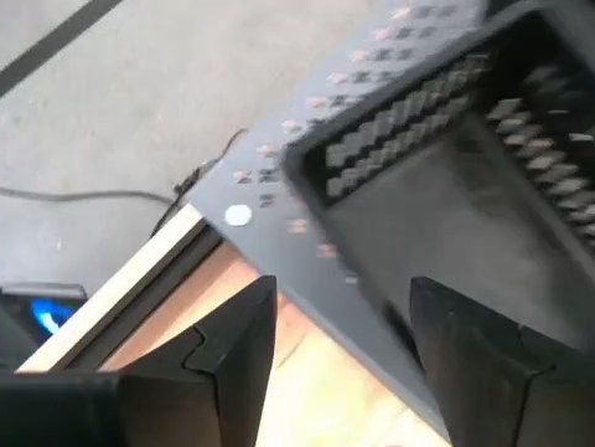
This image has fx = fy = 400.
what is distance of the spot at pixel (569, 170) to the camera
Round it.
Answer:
6 inches
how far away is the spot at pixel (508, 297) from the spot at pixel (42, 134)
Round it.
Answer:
52 inches
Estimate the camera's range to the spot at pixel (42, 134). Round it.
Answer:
46 inches
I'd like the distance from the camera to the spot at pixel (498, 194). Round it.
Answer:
7 inches
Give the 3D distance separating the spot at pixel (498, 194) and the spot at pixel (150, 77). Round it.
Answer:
49 inches
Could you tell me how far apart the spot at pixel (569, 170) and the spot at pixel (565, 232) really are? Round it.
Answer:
1 inch
